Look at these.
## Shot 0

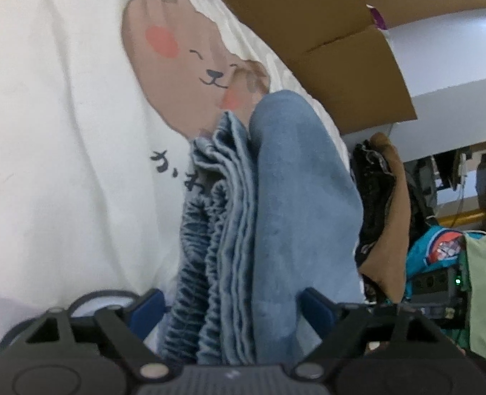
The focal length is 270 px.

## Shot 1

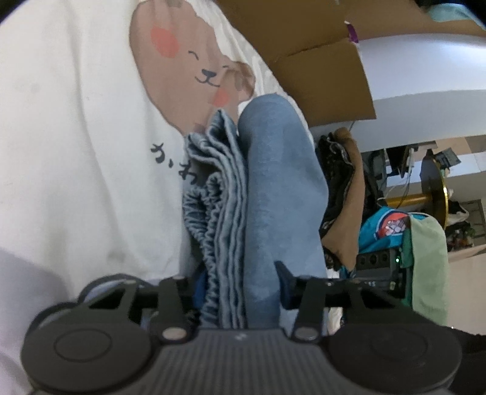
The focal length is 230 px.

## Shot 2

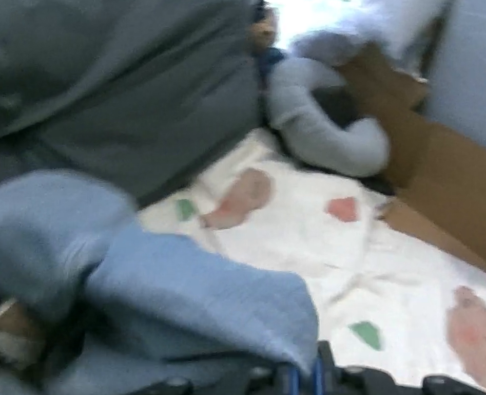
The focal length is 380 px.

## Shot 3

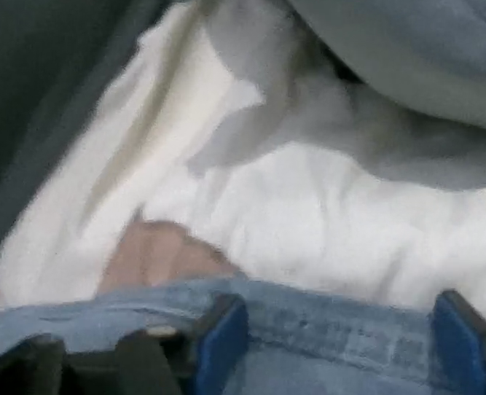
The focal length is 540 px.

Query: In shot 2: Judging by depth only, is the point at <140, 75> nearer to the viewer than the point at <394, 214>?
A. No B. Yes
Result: B
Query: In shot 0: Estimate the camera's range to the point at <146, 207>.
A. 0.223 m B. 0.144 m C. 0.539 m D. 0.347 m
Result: B
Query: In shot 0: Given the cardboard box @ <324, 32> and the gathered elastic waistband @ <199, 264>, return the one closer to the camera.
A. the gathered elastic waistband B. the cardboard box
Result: A
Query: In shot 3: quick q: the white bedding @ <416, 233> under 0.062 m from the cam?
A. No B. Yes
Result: A
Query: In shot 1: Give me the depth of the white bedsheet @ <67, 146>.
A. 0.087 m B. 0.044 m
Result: A
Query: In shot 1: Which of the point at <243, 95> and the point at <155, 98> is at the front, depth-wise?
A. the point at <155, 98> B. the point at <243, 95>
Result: A
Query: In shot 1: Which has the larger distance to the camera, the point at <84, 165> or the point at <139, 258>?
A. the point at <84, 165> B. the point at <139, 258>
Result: B
